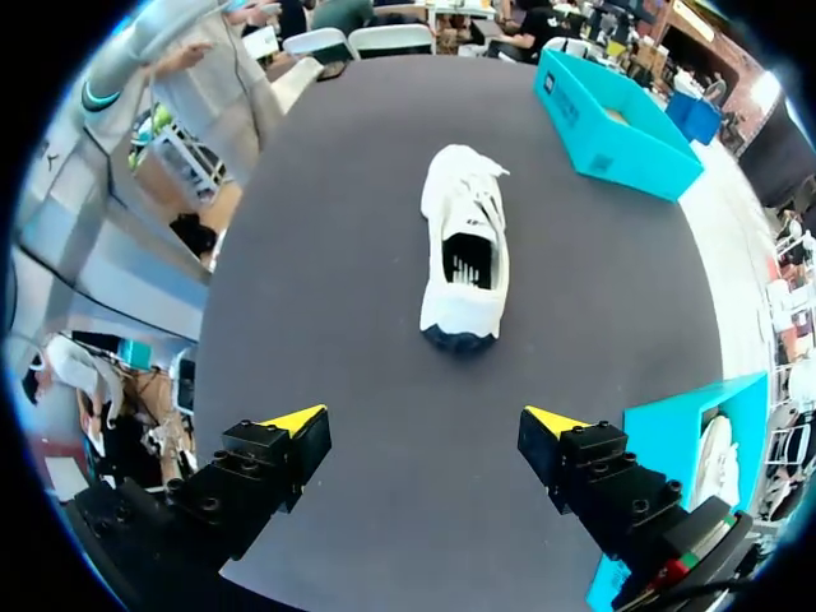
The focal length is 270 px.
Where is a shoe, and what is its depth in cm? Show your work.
Location: (468, 274)
Edge pixels: (429, 248), (506, 249)
Span in pixels = sqrt((506 - 429)^2 + (249 - 248)^2) = 77 px
Real span ≈ 7.9 cm
Distance = focal length * real span / span in pixels = 270 * 7.9 / 77 = 27.7 cm
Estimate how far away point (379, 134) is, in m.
0.43
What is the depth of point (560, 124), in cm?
40.4
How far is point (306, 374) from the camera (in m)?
0.31
